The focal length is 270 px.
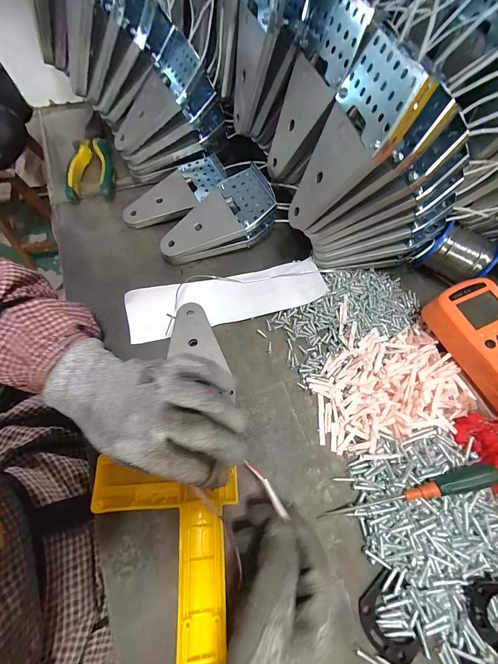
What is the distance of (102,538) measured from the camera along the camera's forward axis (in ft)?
0.75

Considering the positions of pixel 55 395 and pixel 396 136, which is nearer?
pixel 396 136

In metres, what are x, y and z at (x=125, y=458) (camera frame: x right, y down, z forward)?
(-0.082, 0.084, 0.183)

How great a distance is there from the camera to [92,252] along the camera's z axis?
1.101 ft

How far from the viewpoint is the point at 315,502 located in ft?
0.82

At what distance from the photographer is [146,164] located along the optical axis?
358mm

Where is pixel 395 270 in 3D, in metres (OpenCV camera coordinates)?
(0.185, -0.077, 0.346)

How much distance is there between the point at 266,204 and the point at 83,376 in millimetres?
245

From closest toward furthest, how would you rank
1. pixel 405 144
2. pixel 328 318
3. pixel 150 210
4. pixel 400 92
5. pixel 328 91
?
pixel 400 92
pixel 405 144
pixel 328 91
pixel 328 318
pixel 150 210

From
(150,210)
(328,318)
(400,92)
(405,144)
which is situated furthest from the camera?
(150,210)

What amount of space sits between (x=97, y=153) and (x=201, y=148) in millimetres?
149

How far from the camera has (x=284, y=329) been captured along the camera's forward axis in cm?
30.9

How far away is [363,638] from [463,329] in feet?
0.88

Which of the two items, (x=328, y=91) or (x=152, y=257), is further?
(x=152, y=257)

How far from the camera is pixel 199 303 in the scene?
1.011 ft

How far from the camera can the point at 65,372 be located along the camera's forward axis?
0.22 metres

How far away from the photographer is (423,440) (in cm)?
25.2

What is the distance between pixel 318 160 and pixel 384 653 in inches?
15.55

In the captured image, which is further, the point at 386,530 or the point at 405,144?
the point at 386,530

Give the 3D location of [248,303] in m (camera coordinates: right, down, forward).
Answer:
(0.000, -0.033, 0.316)

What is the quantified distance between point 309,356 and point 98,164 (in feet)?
1.30

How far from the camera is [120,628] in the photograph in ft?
0.69

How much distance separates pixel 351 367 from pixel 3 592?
34.9 cm
